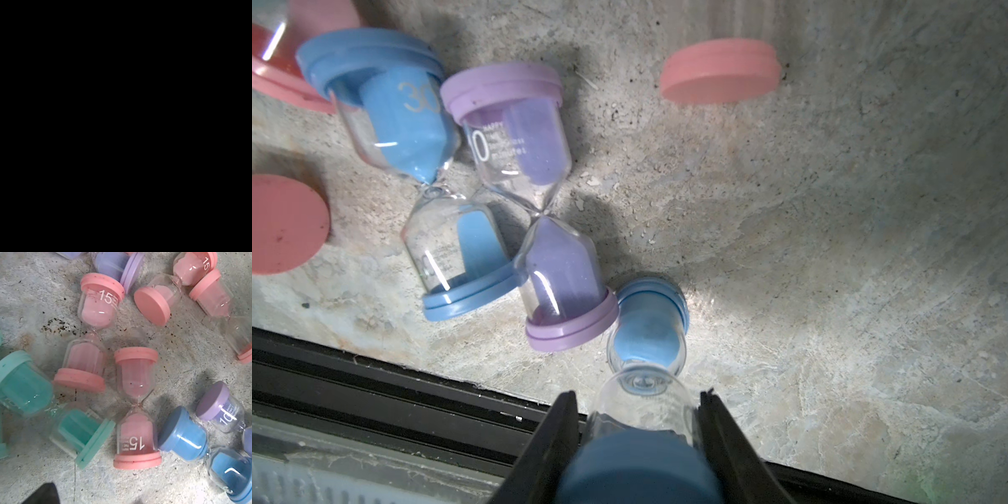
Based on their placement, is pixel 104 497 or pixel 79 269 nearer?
pixel 104 497

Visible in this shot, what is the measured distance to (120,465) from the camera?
0.216 meters

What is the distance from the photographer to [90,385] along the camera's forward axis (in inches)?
8.61

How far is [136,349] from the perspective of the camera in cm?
22.3

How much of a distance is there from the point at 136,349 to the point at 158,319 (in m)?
0.052

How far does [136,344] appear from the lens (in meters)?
0.269

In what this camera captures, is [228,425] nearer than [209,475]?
Yes

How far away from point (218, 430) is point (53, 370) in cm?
18.2

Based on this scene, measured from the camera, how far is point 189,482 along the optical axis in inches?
10.06

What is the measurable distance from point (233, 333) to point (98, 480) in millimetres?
214

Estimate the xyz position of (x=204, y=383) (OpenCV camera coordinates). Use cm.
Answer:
(9.2, 0.7, 27.2)

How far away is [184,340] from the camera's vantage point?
0.907 ft

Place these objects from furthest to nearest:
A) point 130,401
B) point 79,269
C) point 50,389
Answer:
point 79,269, point 130,401, point 50,389

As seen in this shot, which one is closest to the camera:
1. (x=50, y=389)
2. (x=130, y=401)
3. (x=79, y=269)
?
(x=50, y=389)

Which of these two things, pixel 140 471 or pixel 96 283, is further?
pixel 140 471

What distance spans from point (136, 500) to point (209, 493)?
0.255 ft

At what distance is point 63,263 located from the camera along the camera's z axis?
10.68 inches

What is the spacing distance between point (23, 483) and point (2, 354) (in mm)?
109

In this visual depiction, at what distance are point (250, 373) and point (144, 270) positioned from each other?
0.584 feet

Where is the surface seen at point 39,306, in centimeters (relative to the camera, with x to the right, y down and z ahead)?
(-8.4, -6.8, 26.2)

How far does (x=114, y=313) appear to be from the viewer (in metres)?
0.241

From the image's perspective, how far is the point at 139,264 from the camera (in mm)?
241

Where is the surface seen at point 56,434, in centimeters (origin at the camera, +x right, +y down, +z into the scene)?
(-5.8, 4.5, 23.8)
